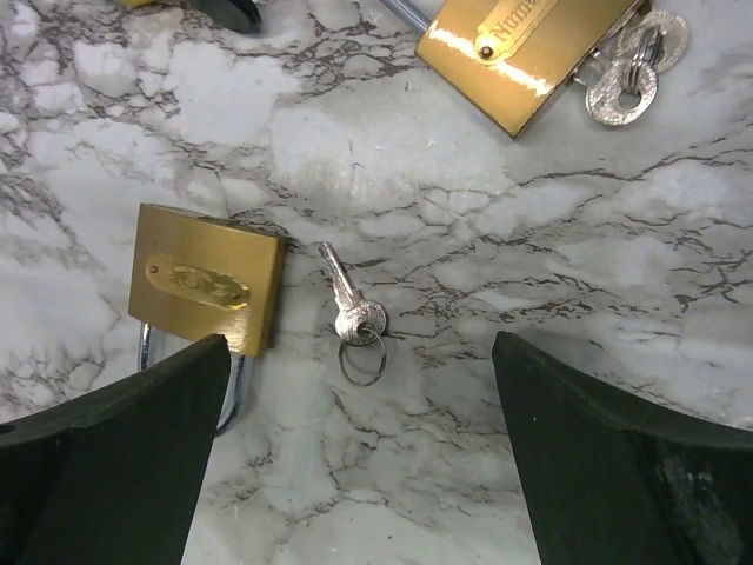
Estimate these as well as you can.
TCP approach offset of the padlock near (207, 273) (cm): 4.1
the padlock near (207, 273) lateral position vs fingertips (cm; positive means left): +6.2
remaining stroke from fingertips to the silver key near (359, 312) (cm): 2.7
